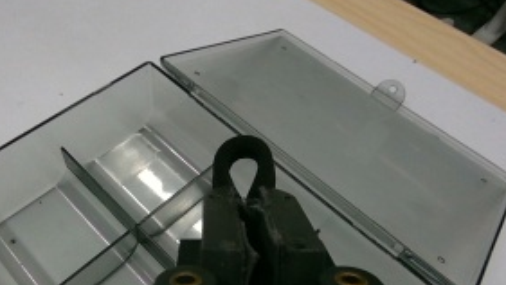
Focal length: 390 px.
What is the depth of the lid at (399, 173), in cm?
24.5
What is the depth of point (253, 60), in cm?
27.3
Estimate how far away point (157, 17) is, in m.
0.292
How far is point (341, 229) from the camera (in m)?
0.174
